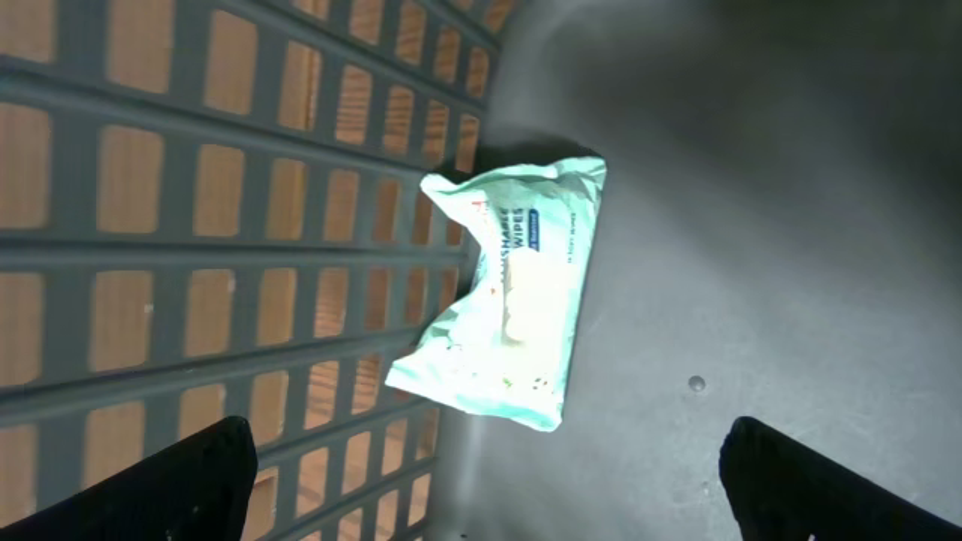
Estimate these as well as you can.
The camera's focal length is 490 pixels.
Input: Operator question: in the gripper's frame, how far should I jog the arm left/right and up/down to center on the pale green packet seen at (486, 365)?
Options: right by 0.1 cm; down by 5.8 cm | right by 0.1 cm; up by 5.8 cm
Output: right by 0.1 cm; down by 5.8 cm
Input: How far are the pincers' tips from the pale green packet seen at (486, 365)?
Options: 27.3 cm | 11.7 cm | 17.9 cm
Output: 11.7 cm
